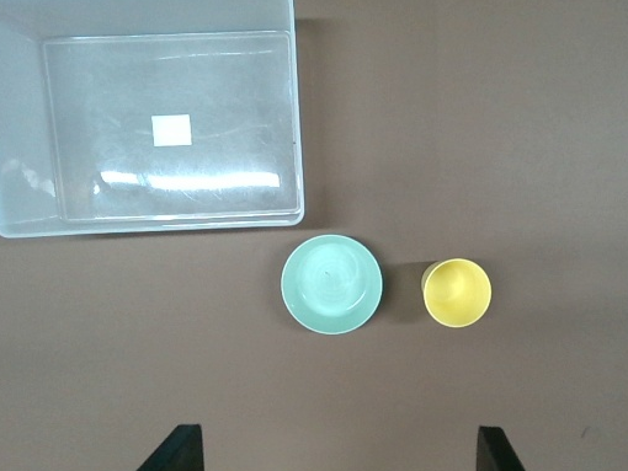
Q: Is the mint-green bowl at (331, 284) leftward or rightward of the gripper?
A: Left.
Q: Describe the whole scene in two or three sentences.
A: A camera looks down on a plain brown surface holding a mint-green bowl and a yellow cup. A clear bin with a small white square on its bottom sits at the upper left. Two dark gripper fingers poke in at the bottom edge.
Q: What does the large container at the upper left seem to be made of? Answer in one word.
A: Plastic
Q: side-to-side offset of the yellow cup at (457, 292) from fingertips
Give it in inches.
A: Right 4.5 inches.
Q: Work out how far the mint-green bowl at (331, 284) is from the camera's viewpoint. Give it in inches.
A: 23.9 inches.
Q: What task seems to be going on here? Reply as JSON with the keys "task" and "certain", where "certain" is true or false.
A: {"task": "picking up or sorting tableware, perhaps into the bin", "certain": false}
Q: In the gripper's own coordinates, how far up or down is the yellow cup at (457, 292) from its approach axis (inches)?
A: Up 0.3 inches.
